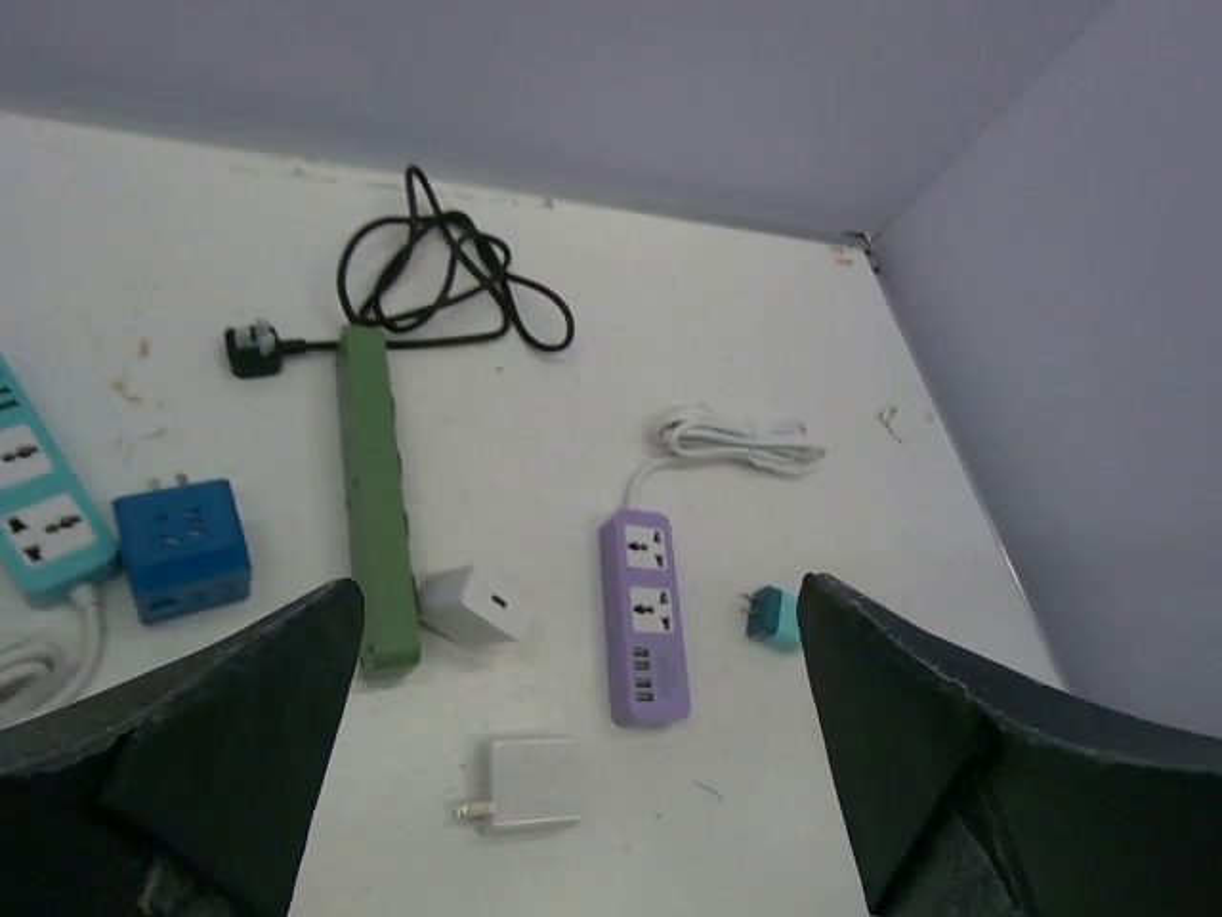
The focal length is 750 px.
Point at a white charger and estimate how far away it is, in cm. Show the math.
Location: (478, 606)
Endpoints: (421, 604), (533, 604)
Size in pixels = 533 - 421 = 112 px
Actual size ≈ 7.2 cm
Distance = focal length × actual size / size in pixels = 750 × 7.2 / 112 = 48.2 cm
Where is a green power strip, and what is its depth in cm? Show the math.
Location: (367, 402)
Endpoints: (349, 502), (402, 497)
Size in pixels = √((402 - 349)² + (502 - 497)²) = 53 px
Actual size ≈ 3.4 cm
Distance = focal length × actual size / size in pixels = 750 × 3.4 / 53 = 48.1 cm
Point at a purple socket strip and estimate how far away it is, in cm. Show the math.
Location: (646, 660)
Endpoints: (638, 511), (651, 727)
Size in pixels = √((651 - 638)² + (727 - 511)²) = 216 px
Actual size ≈ 15.9 cm
Distance = focal length × actual size / size in pixels = 750 × 15.9 / 216 = 55.2 cm
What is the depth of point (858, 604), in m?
0.12
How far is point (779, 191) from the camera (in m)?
0.88
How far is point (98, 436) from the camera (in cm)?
46.5
